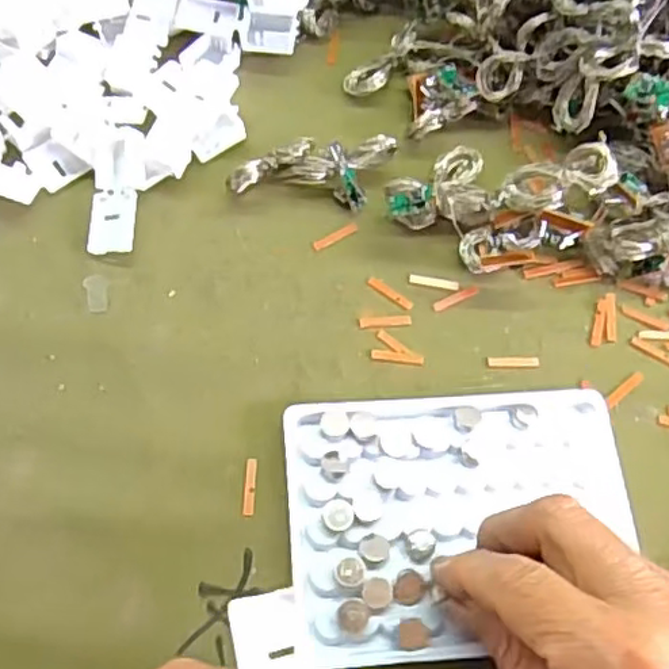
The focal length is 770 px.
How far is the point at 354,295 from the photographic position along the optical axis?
1.076ft

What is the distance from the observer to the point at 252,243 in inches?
13.10

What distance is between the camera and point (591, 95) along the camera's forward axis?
0.34 meters

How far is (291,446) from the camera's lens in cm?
29.3

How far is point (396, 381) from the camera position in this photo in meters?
0.31

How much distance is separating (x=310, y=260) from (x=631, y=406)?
14.8cm

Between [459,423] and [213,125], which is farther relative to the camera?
[213,125]

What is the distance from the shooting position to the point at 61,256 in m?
0.32

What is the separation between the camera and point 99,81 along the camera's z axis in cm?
34.6

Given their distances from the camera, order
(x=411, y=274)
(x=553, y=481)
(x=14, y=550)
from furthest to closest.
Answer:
(x=411, y=274)
(x=553, y=481)
(x=14, y=550)

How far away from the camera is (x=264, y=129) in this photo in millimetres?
357

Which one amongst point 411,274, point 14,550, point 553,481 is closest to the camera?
point 14,550

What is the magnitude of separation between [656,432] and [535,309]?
0.230 ft

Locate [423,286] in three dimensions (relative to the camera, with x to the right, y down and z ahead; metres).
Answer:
(0.038, -0.021, 0.333)

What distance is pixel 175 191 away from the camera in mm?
339

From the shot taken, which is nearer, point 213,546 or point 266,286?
point 213,546

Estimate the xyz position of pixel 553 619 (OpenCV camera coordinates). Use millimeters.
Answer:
(61, 80, 216)

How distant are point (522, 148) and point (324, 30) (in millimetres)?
115

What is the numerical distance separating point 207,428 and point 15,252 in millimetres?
112

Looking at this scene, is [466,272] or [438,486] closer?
[438,486]

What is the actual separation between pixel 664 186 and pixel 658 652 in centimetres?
22.3

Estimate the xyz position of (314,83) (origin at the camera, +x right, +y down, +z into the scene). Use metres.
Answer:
(-0.010, -0.122, 0.371)

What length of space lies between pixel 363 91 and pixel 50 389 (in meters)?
0.20
